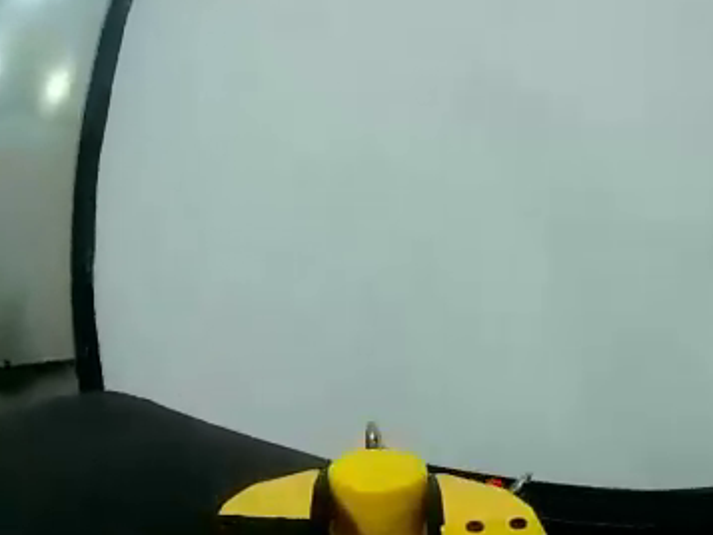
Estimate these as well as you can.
Query: Is pixel column 574, row 358 more remote from the camera than pixel column 502, row 506? True or false?
Result: True.
Query: how far away is pixel column 658, row 314 from pixel column 58, row 34
Tell me briefly.
Result: It's about 1196 millimeters.
Query: Judging from the image, how far is pixel column 128, row 382 from pixel column 502, row 506? Tell me briefly.
Result: Close to 827 millimeters.
Query: From the camera's point of view, which is nearer: pixel column 570, row 408 or pixel column 128, row 382? Tell me briefly.
Result: The closer one is pixel column 570, row 408.
